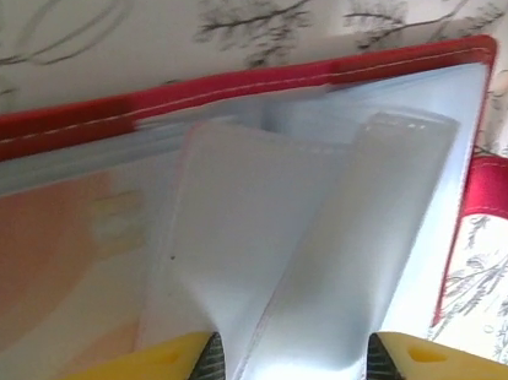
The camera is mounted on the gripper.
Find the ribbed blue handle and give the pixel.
ribbed blue handle not found
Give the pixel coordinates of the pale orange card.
[14, 262]
